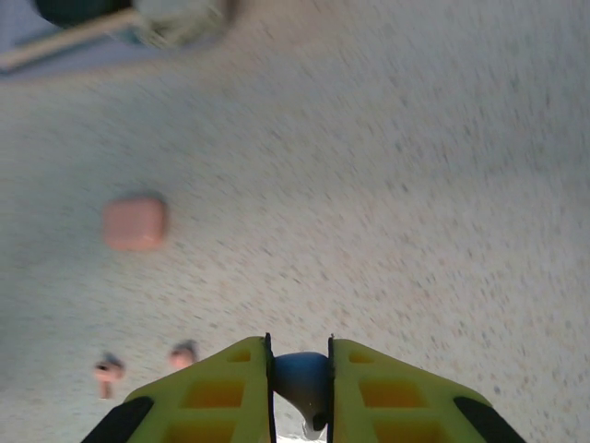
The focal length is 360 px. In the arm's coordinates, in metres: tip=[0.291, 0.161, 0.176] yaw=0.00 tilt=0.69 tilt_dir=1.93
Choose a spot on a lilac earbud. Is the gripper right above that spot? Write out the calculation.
Lilac earbud: pixel (301, 380)
Where the gripper would land: (301, 359)
Offset right in the picture ≈ 0.003 m
Offset up in the picture ≈ -0.003 m
Picture right, in the arm's axes = (cos(yaw), sin(yaw)) = (cos(0.00), sin(0.00)) = (1.000, 0.000)
Picture up, in the arm's axes = (-sin(yaw), cos(yaw)) = (0.000, 1.000)
Move = offset right · picture right + offset up · picture up = 0.003 · (1.000, 0.000) + (-0.003) · (0.000, 1.000) = (0.003, -0.003) m
New position = tip + move = (0.291, 0.161) + (0.003, -0.003) = (0.294, 0.158) m
Length of the move = √(0.003² + (-0.003)²) = 0.004 m
Lined up (within 0.02 m)? 0.004 < 0.02, so yes
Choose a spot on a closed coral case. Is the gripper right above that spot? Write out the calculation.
Closed coral case: pixel (135, 222)
Where the gripper would land: (301, 359)
Offset right in the picture ≈ -0.187 m
Offset up in the picture ≈ 0.075 m
Picture right, in the arm's axes = (cos(yaw), sin(yaw)) = (cos(0.00), sin(0.00)) = (1.000, 0.000)
Picture up, in the arm's axes = (-sin(yaw), cos(yaw)) = (0.000, 1.000)
Move = offset right · picture right + offset up · picture up = -0.187 · (1.000, 0.000) + 0.075 · (0.000, 1.000) = (-0.187, 0.075) m
New position = tip + move = (0.291, 0.161) + (-0.187, 0.075) = (0.104, 0.236) m
Length of the move = √((-0.187)² + 0.075²) = 0.201 m
Lined up (within 0.02 m)? 0.201 ≥ 0.02, so no
